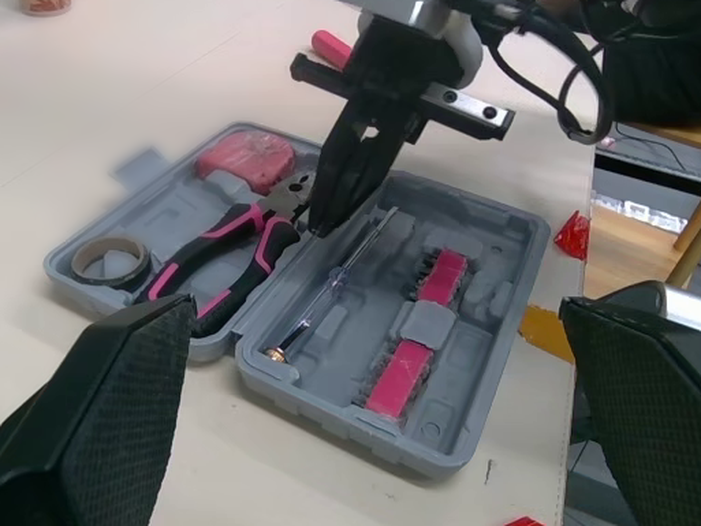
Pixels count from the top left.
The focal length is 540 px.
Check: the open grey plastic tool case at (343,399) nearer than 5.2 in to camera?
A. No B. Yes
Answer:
A
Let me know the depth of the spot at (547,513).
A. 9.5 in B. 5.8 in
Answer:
A
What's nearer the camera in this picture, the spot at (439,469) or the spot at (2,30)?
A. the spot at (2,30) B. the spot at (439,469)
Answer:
B
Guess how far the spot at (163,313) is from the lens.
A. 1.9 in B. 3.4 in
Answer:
B
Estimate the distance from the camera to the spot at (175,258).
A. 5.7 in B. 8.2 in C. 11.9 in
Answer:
C
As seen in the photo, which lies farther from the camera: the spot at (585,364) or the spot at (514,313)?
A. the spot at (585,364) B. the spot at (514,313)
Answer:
B
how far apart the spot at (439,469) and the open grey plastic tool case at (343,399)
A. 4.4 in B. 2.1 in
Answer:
B
